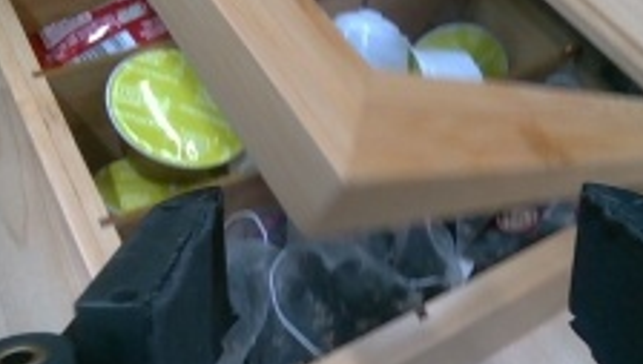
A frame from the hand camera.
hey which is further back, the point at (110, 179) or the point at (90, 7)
The point at (90, 7)
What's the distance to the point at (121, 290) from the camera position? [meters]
~0.069 metres
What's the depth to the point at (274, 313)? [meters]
~0.187 metres
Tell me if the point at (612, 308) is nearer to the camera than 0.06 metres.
No
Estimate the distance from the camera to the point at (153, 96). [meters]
~0.224 metres
